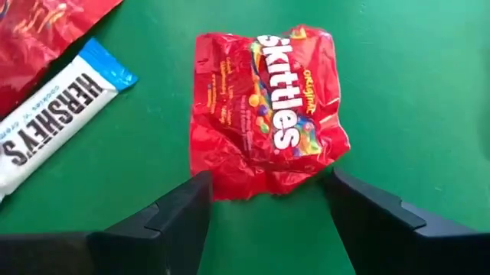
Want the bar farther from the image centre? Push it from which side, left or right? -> right
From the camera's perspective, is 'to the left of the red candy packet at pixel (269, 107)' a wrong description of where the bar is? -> no
